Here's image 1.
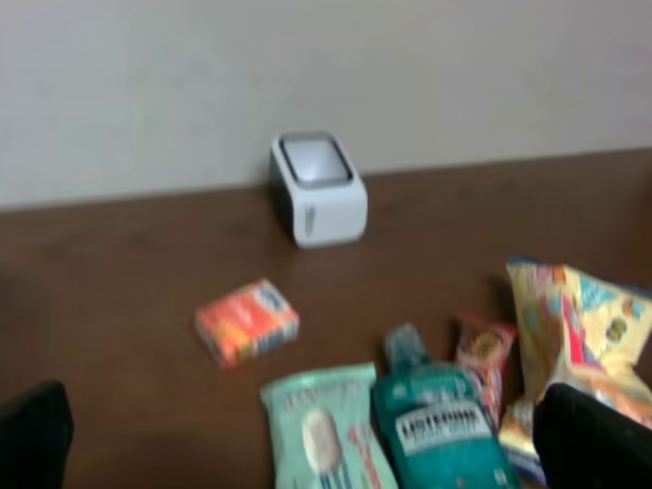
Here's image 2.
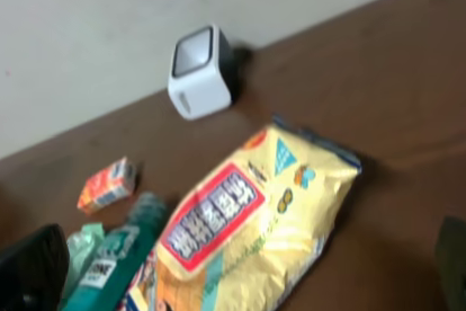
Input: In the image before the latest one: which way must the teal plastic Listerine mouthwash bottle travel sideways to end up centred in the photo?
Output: left
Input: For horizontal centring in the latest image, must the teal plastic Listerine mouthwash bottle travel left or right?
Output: right
